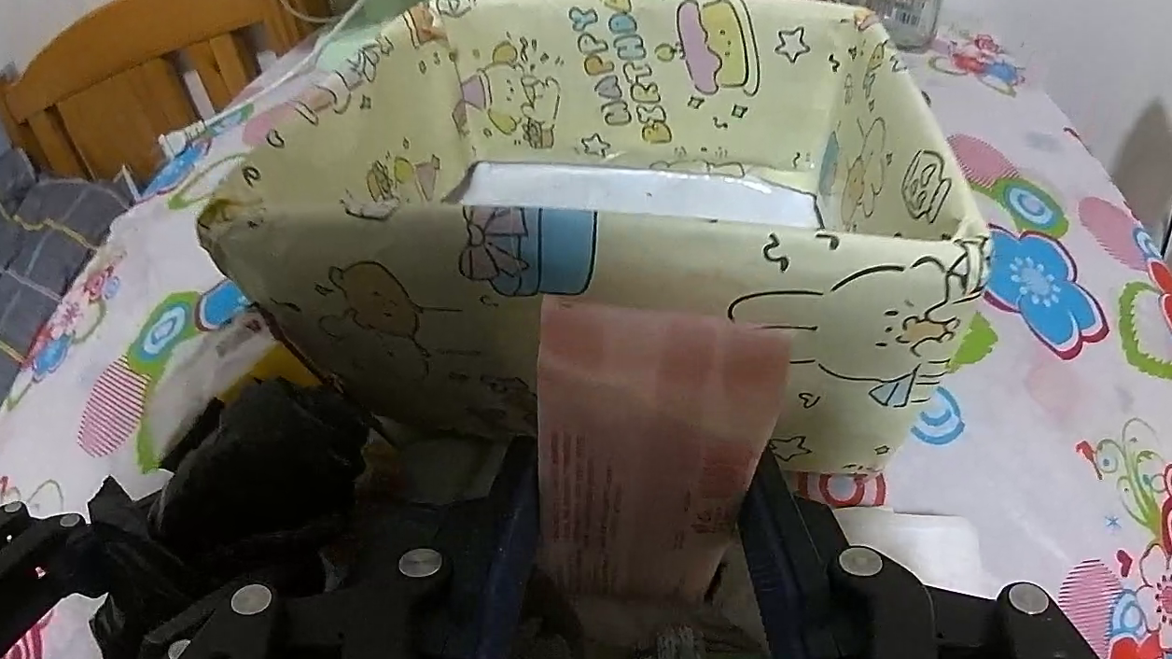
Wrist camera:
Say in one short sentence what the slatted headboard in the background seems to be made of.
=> It seems to be made of wood.
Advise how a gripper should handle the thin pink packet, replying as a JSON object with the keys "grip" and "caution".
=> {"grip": "pinch it gently by its two side edges", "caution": "avoid squeezing hard, as it looks thin and could crumple or tear"}
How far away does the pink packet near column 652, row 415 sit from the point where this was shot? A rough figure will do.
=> Roughly 10 centimetres.
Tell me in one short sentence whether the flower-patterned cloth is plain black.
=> No, it is white with colourful flowers and shapes.
